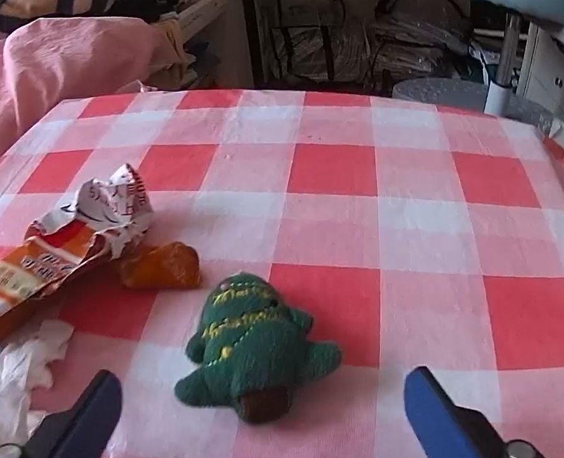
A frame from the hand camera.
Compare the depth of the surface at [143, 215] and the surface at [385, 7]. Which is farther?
surface at [385, 7]
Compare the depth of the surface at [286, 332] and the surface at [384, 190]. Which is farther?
surface at [384, 190]
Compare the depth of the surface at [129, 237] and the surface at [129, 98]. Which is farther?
surface at [129, 98]
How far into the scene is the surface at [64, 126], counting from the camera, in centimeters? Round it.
33
